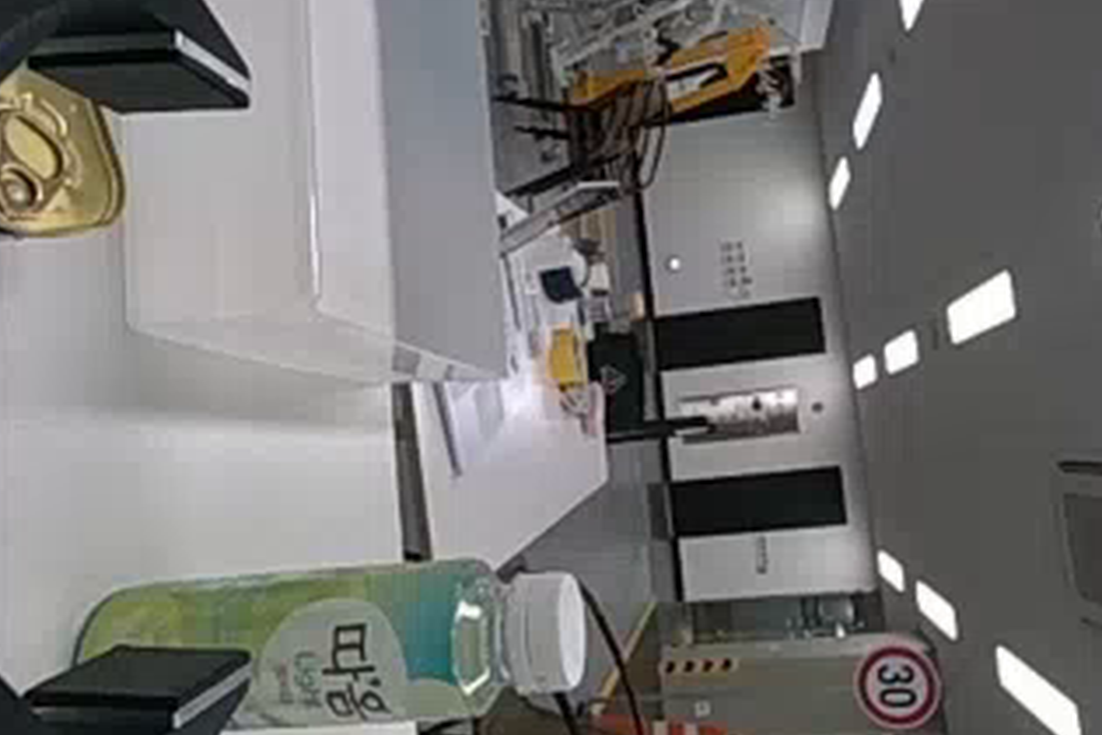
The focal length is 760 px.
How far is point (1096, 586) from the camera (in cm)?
353.9
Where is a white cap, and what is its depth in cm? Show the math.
Position in the image: (547, 631)
Edges: (547, 572), (547, 694)
Size in pixels = 694 - 572 = 122 px
Actual size ≈ 4.0 cm
Distance = focal length × actual size / size in pixels = 760 × 4.0 / 122 = 24.9 cm
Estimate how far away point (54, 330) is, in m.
0.281
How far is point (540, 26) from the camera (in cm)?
490.0
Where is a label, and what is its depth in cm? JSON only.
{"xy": [330, 663], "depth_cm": 25.2}
